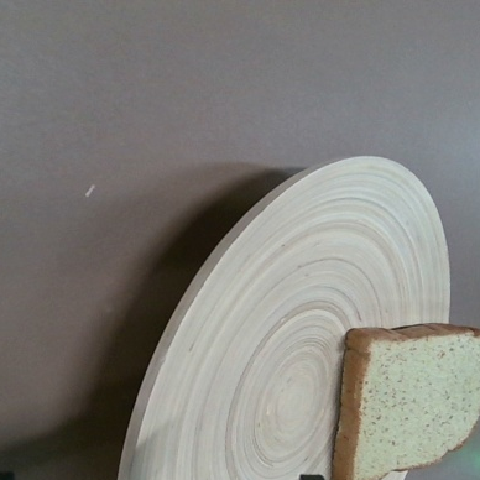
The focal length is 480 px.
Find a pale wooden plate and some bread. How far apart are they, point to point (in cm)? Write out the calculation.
Pale wooden plate: at (340, 250), depth ≈ 27.6 cm
Bread: at (415, 380), depth ≈ 33.4 cm
Offset across the image ≈ 11.0 cm
Depth offset = 33.4 - 27.6 = 5.8 cm
Distance = sqrt(offset across the image^2 + depth offset^2) = sqrt(11.0^2 + 5.8^2) = 12.4 cm
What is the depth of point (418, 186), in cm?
27.7
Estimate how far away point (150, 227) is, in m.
0.206
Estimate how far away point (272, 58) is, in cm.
23.2
